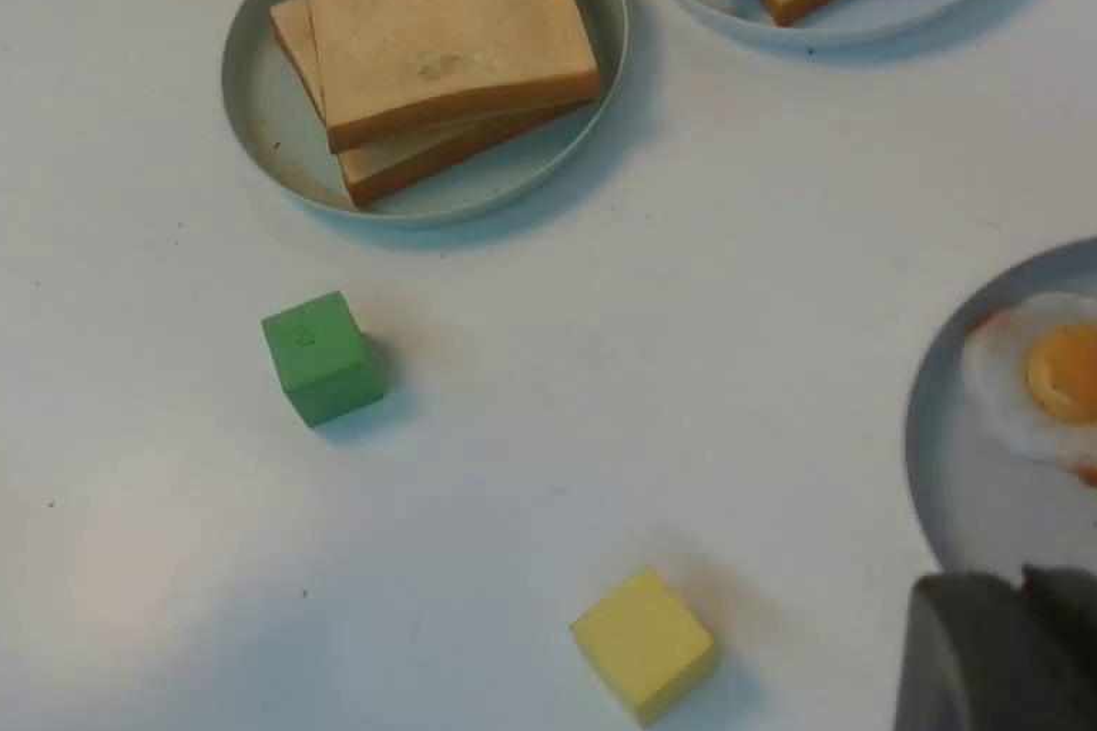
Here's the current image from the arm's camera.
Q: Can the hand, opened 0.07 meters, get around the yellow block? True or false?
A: true
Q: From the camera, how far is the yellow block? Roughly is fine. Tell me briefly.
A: Its depth is about 0.43 meters.
